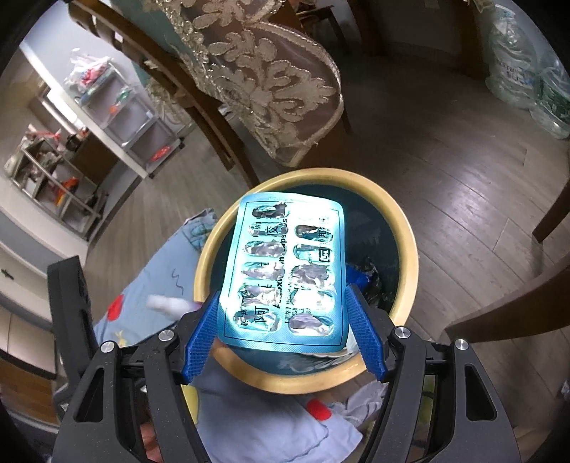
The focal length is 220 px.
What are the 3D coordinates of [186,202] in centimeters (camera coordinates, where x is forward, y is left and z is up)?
(89.8, 43.9, 14.5)

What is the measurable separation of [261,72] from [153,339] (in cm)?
21.0

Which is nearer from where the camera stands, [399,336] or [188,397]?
[399,336]

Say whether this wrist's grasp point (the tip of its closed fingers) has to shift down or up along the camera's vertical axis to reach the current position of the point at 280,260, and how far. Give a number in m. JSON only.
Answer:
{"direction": "up", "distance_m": 0.023}

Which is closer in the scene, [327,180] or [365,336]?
[365,336]

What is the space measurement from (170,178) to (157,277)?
0.997 m

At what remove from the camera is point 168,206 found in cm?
97.2

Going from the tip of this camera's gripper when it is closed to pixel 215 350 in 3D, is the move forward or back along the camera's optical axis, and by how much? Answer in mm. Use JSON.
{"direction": "forward", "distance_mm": 75}

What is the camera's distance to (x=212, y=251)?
0.929 feet

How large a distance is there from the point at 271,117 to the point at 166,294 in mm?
311

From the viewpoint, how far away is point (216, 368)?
22.0 centimetres

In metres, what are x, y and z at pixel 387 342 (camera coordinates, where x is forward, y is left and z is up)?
(0.069, -0.038, -0.040)

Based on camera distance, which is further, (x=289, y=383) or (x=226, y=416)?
(x=226, y=416)

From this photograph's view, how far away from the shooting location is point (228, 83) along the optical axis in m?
0.179

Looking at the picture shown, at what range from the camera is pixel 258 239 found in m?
0.124

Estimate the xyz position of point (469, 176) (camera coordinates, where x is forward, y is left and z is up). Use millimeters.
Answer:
(423, -496, 161)

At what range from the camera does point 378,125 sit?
644mm

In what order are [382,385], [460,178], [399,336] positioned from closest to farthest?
1. [399,336]
2. [382,385]
3. [460,178]

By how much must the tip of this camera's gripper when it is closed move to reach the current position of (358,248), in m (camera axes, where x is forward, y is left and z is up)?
(0.225, -0.121, 0.015)

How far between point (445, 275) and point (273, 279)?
1.389 ft

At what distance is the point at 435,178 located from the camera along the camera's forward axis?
18.41 inches

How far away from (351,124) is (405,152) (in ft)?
0.832

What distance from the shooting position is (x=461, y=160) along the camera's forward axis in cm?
45.0

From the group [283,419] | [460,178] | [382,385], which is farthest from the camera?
[460,178]

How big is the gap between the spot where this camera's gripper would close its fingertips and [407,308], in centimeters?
10.4

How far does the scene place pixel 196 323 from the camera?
0.082 meters
